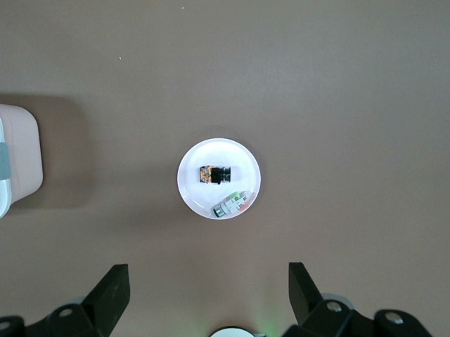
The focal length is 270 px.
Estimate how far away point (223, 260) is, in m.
0.657
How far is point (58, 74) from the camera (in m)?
0.583
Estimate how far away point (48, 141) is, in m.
0.609
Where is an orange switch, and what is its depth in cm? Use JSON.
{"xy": [216, 173], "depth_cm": 58.9}
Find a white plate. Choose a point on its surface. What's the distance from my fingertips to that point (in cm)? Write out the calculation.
Where the fingertips would meet: pixel (208, 268), depth: about 16.4 cm
White plate: pixel (209, 154), depth: about 61.0 cm
Ahead = object depth - fingertip depth = 61.0 - 16.4 = 44.6 cm
Right of the fingertips: about -2.6 cm
Down from the fingertips: about -9.4 cm
Distance = sqrt(ahead^2 + right^2 + down^2) = sqrt(44.6^2 + (-2.6)^2 + (-9.4)^2) = 45.7 cm
